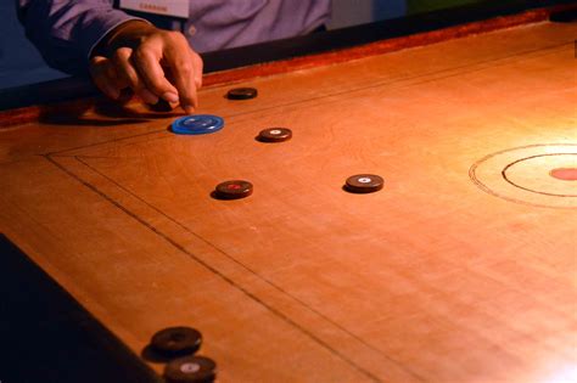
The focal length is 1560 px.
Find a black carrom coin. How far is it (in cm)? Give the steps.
Pixel: (177, 341)
Endpoints: (150, 343), (201, 339)
Size in pixels = sqrt((201 - 150)^2 + (343 - 339)^2) = 51 px
Actual size: about 3.2 cm
Distance from the camera = focal length * actual size / size in pixels = 1560 * 3.2 / 51 = 97.9 cm
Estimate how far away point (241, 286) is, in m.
1.045
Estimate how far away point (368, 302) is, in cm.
102.0
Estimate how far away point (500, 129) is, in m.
1.295
